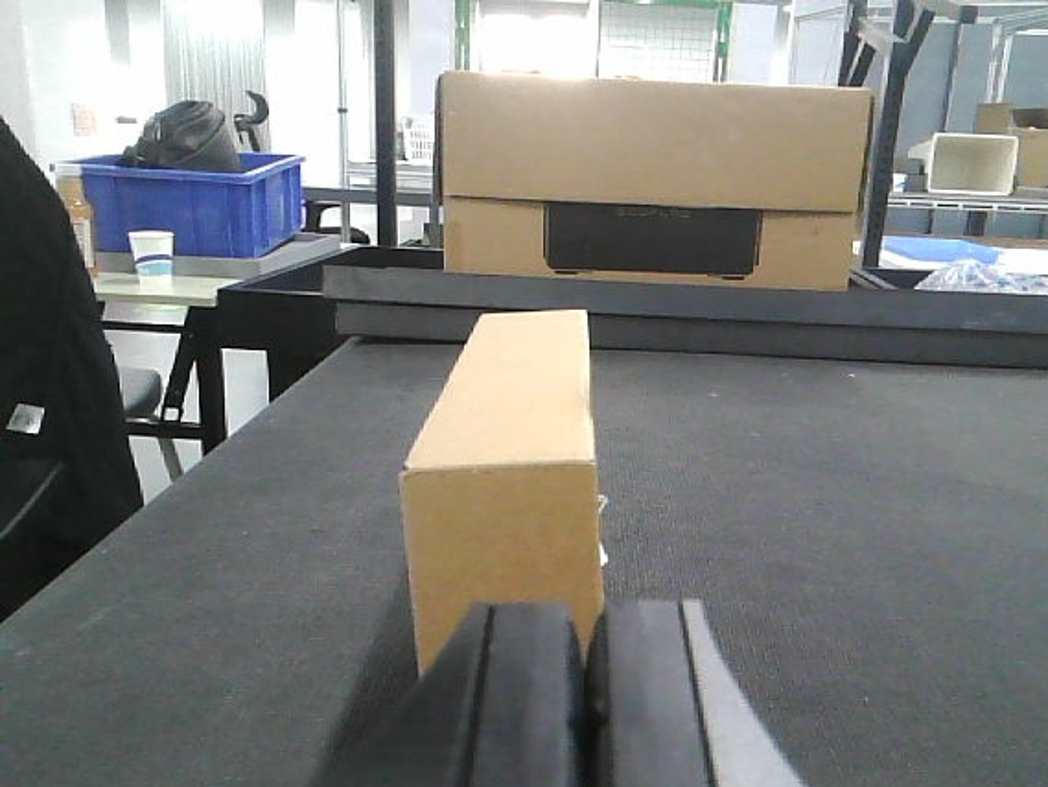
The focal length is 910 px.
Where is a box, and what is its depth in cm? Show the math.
Location: (501, 465)
Endpoints: (403, 495), (596, 483)
Apparent size = sqrt((596 - 403)**2 + (495 - 483)**2) = 193 px
Real size ~ 5.2 cm
Distance from the camera = focal length * real size / apparent size = 910 * 5.2 / 193 = 24.5 cm
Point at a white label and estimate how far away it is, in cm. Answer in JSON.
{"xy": [30, 424], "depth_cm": 102.1}
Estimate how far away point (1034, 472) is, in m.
0.710
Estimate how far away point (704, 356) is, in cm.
102.9
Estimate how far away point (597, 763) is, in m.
0.082
